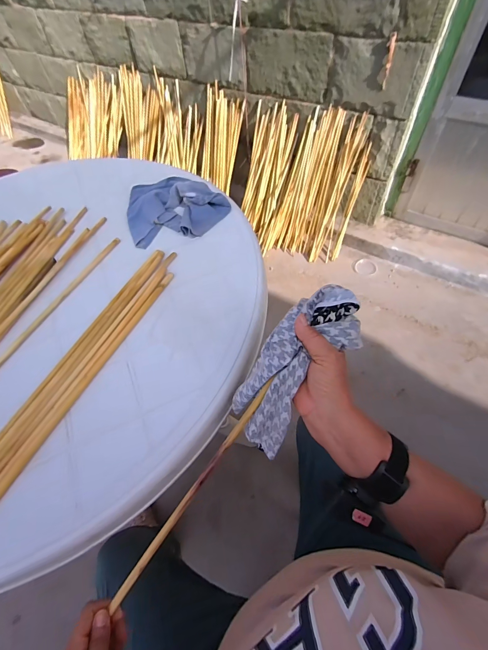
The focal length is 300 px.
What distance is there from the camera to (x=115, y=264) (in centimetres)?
57.7

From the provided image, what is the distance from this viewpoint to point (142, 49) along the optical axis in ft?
4.329

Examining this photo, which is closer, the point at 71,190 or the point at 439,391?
the point at 71,190

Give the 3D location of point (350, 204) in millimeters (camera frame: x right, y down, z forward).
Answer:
(457, -518, 1285)

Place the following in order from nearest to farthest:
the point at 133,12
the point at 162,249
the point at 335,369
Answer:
the point at 335,369, the point at 162,249, the point at 133,12

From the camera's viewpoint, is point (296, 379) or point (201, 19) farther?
point (201, 19)

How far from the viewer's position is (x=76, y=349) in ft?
1.518

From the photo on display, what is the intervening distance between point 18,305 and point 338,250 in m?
1.207

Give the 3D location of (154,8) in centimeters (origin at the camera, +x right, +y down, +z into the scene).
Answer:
(-35.7, -125.7, 118.9)

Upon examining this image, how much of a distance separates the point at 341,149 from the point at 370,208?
28.4cm

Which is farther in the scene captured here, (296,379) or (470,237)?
(470,237)

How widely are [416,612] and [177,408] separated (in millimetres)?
306

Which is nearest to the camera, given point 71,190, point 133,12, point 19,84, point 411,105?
point 71,190

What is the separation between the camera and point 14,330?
50.3cm

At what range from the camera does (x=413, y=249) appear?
1283 millimetres

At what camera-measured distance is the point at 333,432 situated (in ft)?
1.057

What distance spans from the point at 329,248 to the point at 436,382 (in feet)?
2.277

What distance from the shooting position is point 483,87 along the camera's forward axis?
1.230 meters

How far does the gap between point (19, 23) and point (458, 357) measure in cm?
263.1

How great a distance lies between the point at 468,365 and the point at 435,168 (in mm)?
741

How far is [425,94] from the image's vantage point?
0.985 meters

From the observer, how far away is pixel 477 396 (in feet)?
3.265

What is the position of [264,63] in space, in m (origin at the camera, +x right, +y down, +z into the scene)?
(0.077, -0.979, 1.118)
